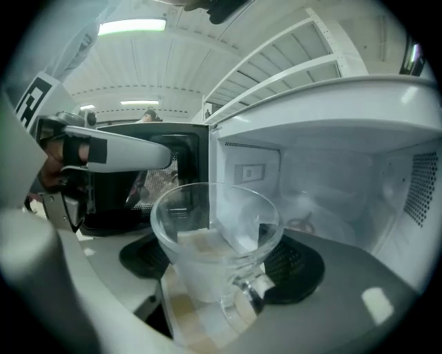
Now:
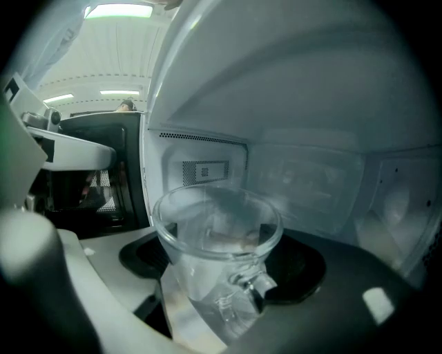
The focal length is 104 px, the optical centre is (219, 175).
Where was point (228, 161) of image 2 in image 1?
[265, 164]
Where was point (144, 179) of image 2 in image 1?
[212, 180]
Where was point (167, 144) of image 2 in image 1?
[229, 151]
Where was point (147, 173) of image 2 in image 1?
[215, 175]
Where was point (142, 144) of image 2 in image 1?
[211, 151]
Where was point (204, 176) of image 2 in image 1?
[248, 177]
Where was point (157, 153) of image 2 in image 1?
[223, 159]
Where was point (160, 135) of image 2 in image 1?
[225, 144]
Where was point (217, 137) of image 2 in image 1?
[260, 145]
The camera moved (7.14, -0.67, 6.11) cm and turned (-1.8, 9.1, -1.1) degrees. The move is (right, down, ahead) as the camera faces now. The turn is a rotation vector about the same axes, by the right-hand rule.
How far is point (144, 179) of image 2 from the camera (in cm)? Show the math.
Match in image 1: (212, 180)
Lens distortion: too large to triangulate
Depth by eye ≈ 14.8 cm
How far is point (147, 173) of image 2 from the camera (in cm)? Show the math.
Match in image 1: (215, 175)
Lens distortion: too large to triangulate
Depth by eye ≈ 14.5 cm
